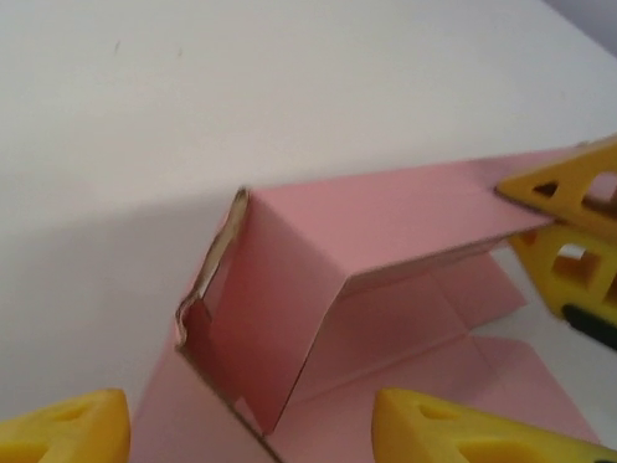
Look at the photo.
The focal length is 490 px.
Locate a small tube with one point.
No small tube in view, so I can't say.

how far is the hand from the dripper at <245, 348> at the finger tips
I can't spot any dripper.

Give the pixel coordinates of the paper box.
<317, 268>

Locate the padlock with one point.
I can't spot any padlock.

